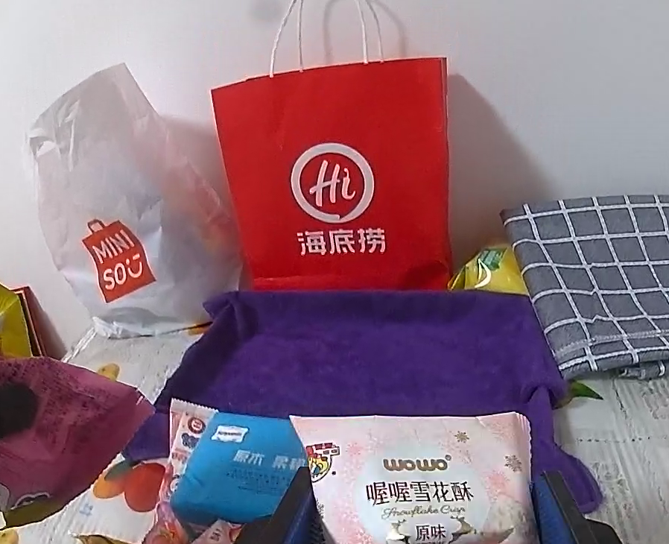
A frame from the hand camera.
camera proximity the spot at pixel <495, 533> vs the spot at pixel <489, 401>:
The spot at pixel <495, 533>.
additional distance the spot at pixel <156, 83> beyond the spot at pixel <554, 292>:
14.6 cm.
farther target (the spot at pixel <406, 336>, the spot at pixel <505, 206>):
The spot at pixel <505, 206>.
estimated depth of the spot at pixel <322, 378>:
42.3 cm.
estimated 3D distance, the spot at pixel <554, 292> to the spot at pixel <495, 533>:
37.1 cm.
